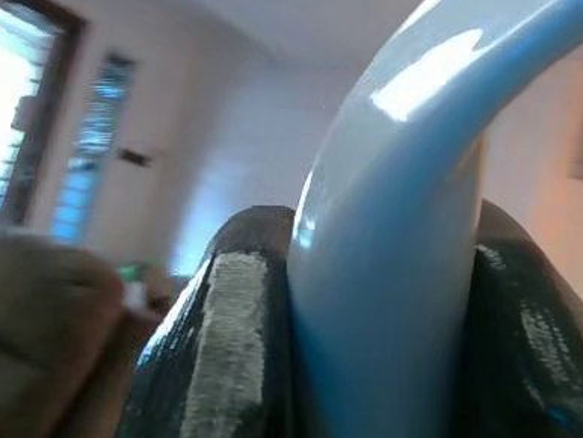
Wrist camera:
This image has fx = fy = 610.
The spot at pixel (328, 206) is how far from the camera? 6cm
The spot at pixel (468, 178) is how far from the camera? 6cm
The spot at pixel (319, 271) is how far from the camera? 6cm
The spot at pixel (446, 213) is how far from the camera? 6cm
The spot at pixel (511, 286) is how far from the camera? 7cm
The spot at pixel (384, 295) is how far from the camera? 6cm
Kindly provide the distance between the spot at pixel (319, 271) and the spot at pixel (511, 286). 2cm
